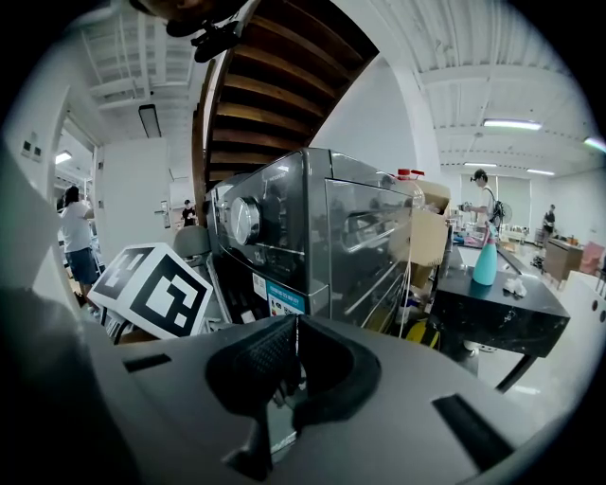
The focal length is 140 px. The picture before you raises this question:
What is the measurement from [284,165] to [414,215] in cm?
62.0

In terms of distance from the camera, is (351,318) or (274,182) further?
(351,318)

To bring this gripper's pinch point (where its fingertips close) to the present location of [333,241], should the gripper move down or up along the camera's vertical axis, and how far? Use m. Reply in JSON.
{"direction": "up", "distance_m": 0.058}

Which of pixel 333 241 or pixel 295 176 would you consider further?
pixel 333 241

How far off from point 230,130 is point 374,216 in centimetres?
174.0

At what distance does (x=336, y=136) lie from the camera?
1.428m

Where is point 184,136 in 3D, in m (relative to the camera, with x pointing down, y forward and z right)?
(-2.069, 1.859, -2.190)

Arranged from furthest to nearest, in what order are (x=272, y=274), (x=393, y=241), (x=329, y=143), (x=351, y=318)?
(x=329, y=143) > (x=393, y=241) > (x=351, y=318) > (x=272, y=274)

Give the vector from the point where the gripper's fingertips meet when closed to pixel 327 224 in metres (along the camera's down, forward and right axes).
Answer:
(-0.072, 0.023, 0.032)

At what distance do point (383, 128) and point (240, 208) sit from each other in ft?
5.642

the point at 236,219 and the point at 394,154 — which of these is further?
the point at 394,154

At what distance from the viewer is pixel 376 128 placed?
111.7 cm

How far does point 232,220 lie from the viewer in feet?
0.602

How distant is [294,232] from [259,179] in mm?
82

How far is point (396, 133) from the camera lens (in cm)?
101.4

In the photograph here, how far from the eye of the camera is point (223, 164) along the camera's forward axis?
1444 mm

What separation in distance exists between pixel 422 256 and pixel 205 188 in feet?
6.955

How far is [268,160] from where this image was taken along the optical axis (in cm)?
174.4

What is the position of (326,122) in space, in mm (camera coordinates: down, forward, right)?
(-1532, 1436, 330)

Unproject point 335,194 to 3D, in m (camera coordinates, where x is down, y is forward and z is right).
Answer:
(-0.050, 0.132, 0.035)

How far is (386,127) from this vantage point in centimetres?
104.9

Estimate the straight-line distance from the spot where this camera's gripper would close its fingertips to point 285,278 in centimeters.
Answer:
4.8

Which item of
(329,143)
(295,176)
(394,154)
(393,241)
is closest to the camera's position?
(295,176)

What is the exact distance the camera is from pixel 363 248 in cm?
18.2

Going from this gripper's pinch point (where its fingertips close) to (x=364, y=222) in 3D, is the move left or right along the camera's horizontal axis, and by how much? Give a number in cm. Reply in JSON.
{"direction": "right", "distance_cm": 9.1}

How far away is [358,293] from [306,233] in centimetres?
13.5

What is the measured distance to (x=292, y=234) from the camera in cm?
13.2
